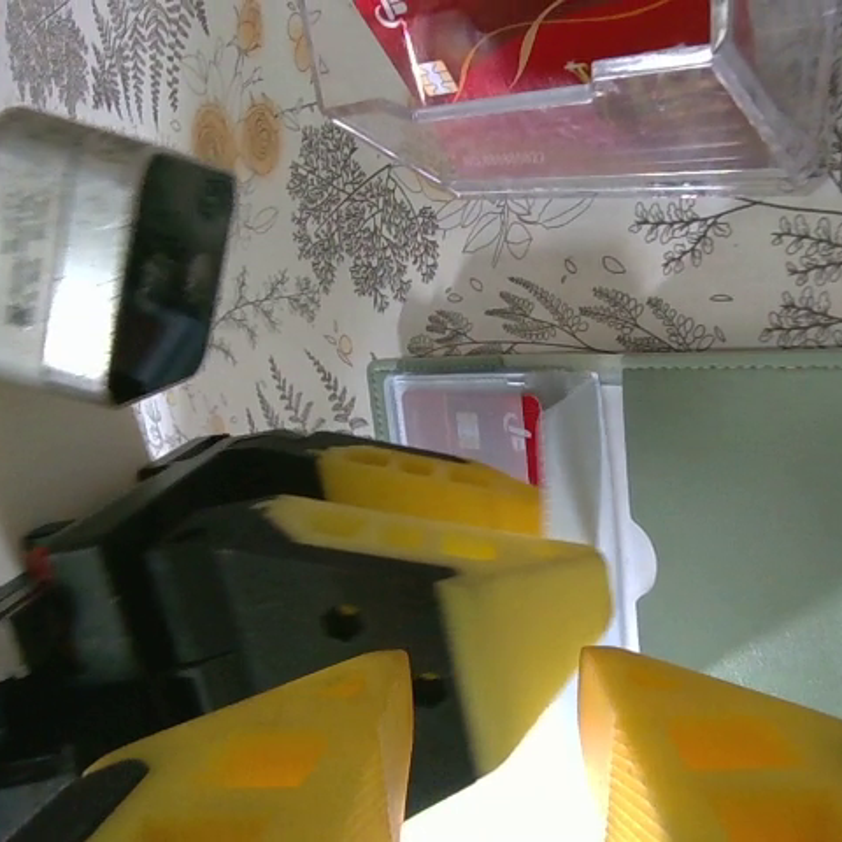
If the hand keeps moving straight where it points, how far until the fingertips are level with the red credit card at (492, 428)? Answer in a sentence.
I'd say 10.4 centimetres.
For this frame, decide whether the end effector is aligned with the red credit card at (492, 428) to within 3 centimetres. Return a boolean.
True
